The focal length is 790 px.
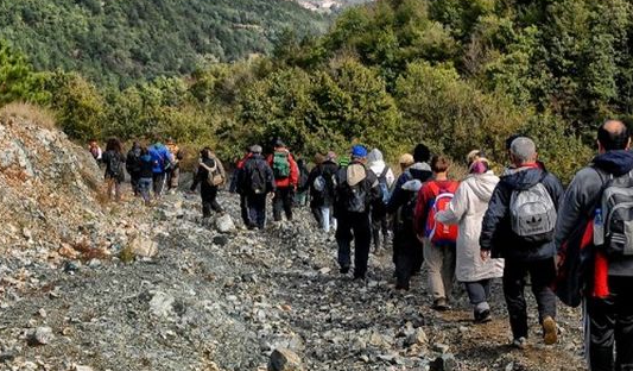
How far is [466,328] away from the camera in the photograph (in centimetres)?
854

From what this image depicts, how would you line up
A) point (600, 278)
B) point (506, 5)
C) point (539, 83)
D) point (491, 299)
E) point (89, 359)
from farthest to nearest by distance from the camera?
point (506, 5) > point (539, 83) > point (491, 299) > point (89, 359) > point (600, 278)

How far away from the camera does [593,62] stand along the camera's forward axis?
4028cm

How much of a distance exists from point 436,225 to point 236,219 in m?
11.2

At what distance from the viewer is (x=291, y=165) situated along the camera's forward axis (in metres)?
17.6

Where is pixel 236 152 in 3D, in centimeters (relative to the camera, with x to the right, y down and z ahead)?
(-398, -163, 3925)

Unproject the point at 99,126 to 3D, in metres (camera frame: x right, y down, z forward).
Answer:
(-16.80, -4.54, 60.55)

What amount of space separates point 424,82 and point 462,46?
42.1 ft

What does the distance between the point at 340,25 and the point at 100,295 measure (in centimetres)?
5391

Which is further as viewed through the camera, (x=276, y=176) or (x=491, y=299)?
(x=276, y=176)

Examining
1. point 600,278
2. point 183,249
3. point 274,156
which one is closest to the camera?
point 600,278

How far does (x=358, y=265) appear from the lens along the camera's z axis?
12.0m

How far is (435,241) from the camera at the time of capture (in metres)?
9.32

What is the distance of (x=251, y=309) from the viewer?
10047 millimetres

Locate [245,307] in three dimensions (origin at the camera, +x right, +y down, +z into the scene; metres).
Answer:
(-0.92, 1.57, 10.12)

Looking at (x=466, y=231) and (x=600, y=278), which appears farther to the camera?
(x=466, y=231)

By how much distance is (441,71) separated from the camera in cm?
3909

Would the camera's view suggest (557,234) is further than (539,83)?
No

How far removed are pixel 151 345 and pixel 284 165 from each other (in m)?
10.00

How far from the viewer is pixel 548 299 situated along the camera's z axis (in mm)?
7365

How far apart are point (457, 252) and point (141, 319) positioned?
3.48 m

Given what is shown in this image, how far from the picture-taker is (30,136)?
55.9ft

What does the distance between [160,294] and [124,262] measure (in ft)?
9.61
